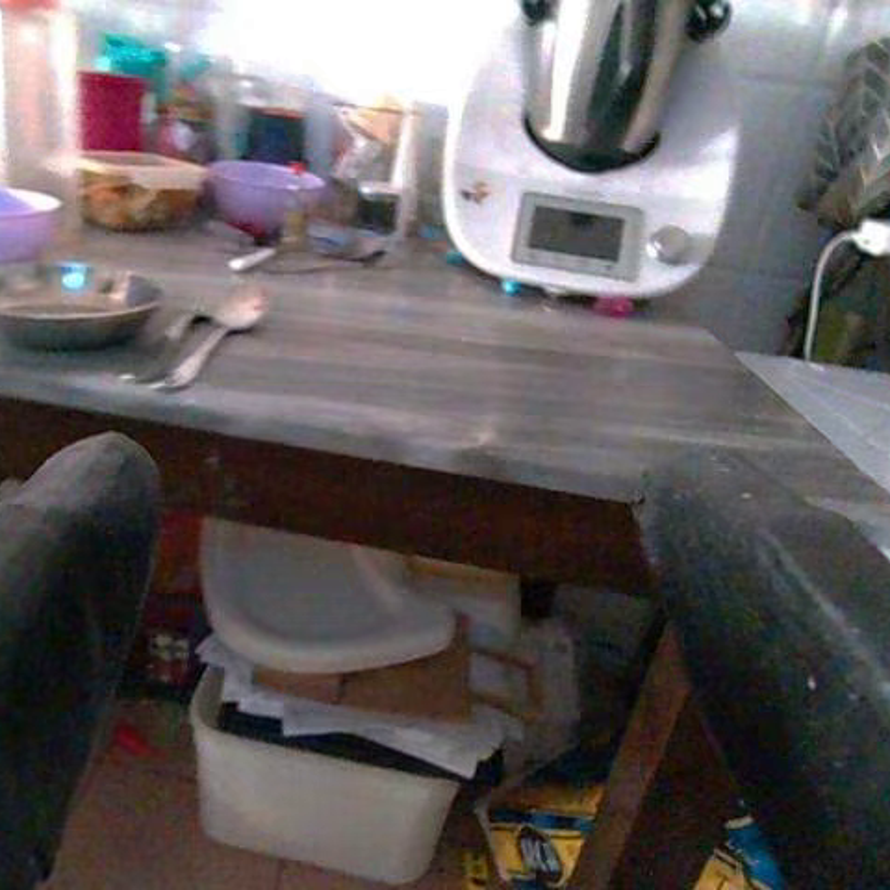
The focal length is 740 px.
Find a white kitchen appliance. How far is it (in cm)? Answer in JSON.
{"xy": [592, 138], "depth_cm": 71.0}
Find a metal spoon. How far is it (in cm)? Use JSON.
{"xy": [245, 306], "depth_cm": 53.7}
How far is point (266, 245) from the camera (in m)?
0.781
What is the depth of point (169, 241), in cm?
75.8
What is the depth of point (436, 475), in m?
0.386
